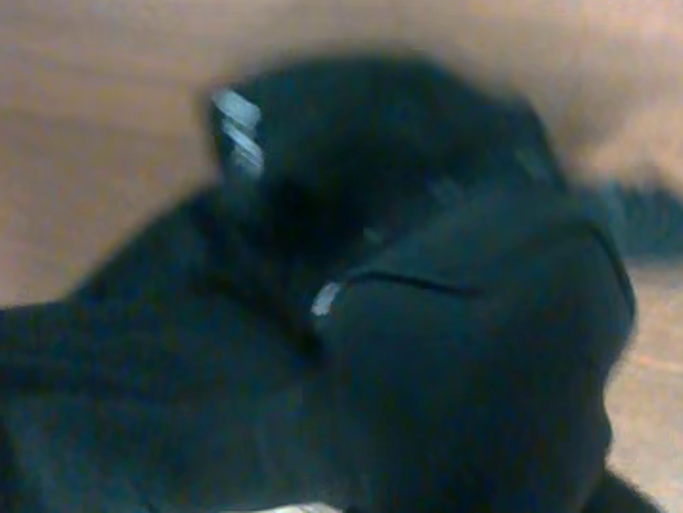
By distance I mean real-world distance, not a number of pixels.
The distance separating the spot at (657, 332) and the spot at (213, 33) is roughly 16.5 in.
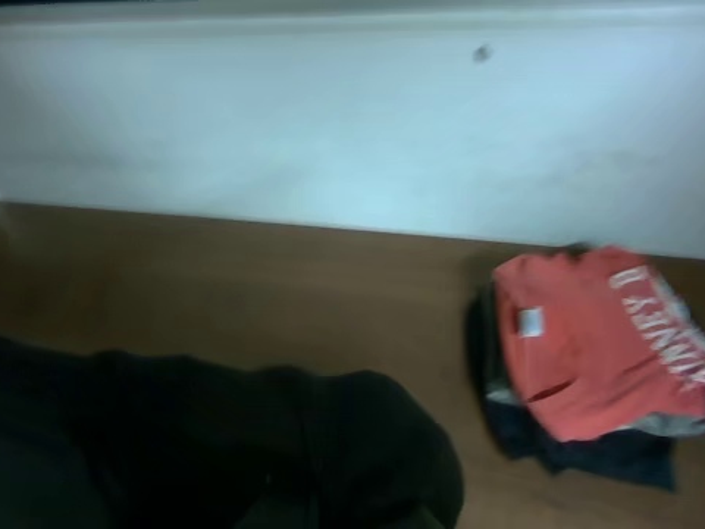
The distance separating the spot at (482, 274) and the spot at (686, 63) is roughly 15.1 in.
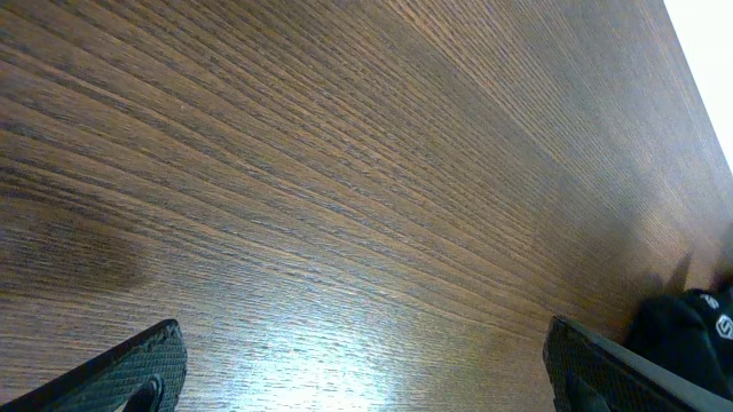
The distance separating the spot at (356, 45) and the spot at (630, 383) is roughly 4.8 in.
